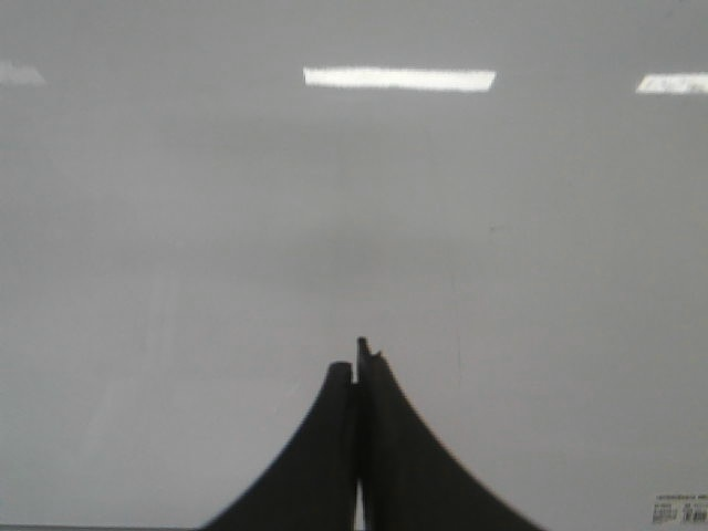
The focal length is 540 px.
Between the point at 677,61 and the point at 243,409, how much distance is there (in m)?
0.362

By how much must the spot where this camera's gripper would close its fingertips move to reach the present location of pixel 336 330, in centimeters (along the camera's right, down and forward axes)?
(-1.2, 2.1, 25.8)

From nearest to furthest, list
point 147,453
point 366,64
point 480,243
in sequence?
point 366,64 → point 480,243 → point 147,453

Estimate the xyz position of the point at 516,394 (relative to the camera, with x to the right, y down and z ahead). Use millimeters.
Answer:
(116, 99, 384)

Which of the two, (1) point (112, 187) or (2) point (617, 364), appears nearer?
(1) point (112, 187)

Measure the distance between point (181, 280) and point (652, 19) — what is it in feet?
1.103

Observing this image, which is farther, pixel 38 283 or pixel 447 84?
pixel 38 283

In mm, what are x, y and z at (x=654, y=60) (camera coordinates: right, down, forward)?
(185, -117, 334)

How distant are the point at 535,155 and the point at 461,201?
5.4 centimetres

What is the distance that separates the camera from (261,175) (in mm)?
351

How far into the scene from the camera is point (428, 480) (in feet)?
0.232

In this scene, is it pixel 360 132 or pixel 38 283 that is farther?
pixel 38 283

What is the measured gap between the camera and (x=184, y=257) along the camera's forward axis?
364 millimetres

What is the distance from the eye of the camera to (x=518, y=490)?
0.402 m

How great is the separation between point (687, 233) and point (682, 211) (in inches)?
0.61

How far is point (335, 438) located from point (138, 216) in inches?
12.27

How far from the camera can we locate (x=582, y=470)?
0.397 m

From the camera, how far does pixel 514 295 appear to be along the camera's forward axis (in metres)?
0.367

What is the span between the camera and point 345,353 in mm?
379

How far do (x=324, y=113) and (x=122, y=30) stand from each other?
0.428ft

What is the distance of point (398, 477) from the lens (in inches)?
2.83

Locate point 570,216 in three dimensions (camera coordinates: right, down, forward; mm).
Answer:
(142, -24, 355)

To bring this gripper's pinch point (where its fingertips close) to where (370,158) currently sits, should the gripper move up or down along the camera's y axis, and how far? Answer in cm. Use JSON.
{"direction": "up", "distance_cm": 9.2}

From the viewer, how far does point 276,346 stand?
37.8cm

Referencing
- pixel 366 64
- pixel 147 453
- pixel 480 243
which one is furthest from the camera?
pixel 147 453

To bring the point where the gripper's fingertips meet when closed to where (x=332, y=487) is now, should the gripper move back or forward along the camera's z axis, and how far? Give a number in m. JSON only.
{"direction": "back", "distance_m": 0.047}

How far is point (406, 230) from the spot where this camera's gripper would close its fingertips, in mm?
248
